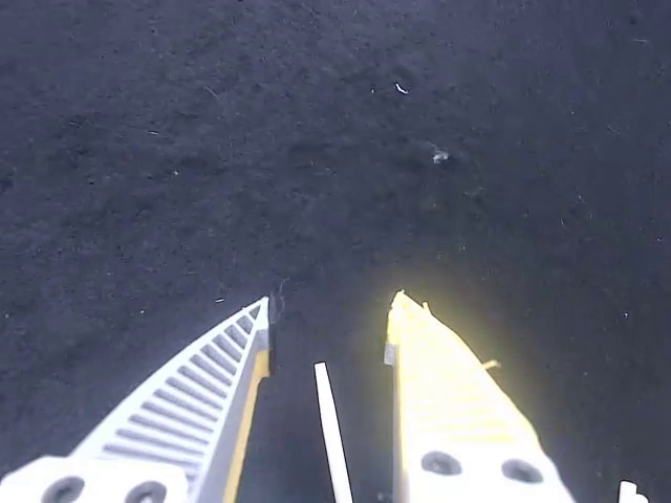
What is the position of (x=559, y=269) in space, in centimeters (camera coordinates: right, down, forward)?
(11.0, 1.1, 22.2)

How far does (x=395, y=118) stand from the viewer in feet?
0.742

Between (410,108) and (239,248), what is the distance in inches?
4.36

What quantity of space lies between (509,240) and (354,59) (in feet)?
0.372

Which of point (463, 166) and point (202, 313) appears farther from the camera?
point (463, 166)

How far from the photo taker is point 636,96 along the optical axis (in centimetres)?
28.7

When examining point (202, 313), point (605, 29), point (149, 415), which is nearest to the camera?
point (149, 415)

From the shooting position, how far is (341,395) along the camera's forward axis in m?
0.174

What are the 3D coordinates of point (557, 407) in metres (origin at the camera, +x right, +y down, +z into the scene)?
(0.096, 0.066, 0.196)

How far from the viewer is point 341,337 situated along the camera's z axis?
0.182 metres

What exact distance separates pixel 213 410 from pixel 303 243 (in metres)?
0.107

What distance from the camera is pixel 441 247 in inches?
8.19

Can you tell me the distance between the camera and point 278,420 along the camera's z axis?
165 mm

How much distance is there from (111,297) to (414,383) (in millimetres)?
115

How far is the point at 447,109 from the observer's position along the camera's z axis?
23.7cm

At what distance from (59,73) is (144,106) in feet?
0.113

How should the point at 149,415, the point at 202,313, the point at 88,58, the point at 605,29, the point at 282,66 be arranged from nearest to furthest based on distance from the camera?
the point at 149,415 < the point at 202,313 < the point at 88,58 < the point at 282,66 < the point at 605,29

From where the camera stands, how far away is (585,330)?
0.701 feet

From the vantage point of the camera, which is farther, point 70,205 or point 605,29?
point 605,29

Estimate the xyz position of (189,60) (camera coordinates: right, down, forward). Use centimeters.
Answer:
(-5.8, -8.0, 20.8)

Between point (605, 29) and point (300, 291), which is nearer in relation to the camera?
point (300, 291)

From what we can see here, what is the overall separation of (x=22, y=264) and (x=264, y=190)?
9.0cm

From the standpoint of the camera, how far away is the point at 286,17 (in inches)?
9.12
